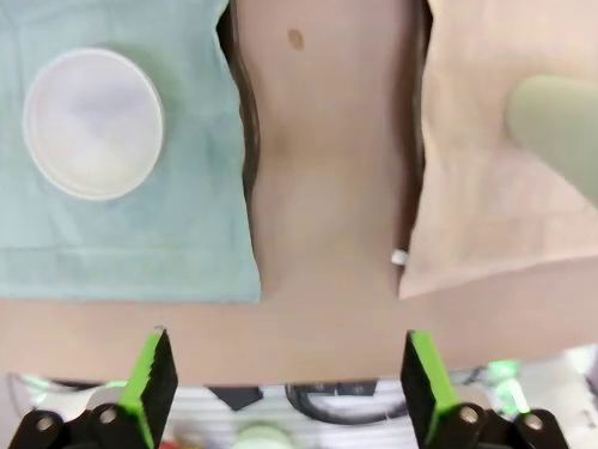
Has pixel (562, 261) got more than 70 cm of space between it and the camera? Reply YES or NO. NO
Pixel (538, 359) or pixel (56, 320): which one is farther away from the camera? pixel (538, 359)
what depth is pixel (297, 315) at 42.9 cm
